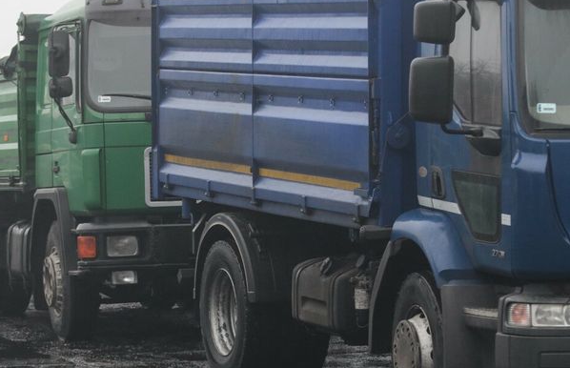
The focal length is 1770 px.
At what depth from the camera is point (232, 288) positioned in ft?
41.2

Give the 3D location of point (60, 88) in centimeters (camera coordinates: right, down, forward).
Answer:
(-192, -82, 1514)

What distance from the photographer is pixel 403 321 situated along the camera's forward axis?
392 inches

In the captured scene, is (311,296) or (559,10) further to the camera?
(311,296)

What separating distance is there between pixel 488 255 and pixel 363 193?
1.31 meters

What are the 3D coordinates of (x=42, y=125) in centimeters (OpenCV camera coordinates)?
(-224, -54, 1634)

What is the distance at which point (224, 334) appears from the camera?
12.7 meters

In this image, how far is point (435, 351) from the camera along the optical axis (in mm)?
9614

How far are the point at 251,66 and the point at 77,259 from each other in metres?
3.92

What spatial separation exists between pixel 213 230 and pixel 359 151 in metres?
2.78

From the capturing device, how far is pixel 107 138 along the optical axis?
1492cm

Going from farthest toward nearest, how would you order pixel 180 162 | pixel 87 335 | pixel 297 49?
pixel 87 335, pixel 180 162, pixel 297 49

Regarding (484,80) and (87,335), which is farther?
(87,335)

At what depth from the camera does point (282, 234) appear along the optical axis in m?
12.2

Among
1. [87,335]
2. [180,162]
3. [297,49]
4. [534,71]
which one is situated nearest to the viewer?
[534,71]

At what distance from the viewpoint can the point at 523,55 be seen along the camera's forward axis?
8961 millimetres

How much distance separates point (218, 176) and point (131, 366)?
2015 millimetres

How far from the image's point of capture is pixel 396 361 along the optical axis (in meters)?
10.1

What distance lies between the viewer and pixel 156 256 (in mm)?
15122

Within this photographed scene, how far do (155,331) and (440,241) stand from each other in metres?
7.61

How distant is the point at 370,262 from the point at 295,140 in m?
1.01

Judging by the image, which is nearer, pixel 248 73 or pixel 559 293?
pixel 559 293

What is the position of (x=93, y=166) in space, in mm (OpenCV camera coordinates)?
(-1615, -149, 14938)
